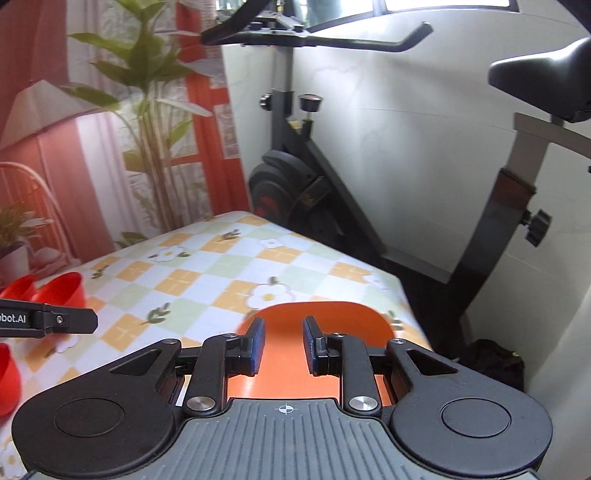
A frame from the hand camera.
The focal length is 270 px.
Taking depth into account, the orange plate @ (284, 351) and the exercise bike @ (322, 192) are 0.456 m apart.
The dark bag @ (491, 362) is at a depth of 0.576 m.
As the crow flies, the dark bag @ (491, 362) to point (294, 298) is 0.680 m.
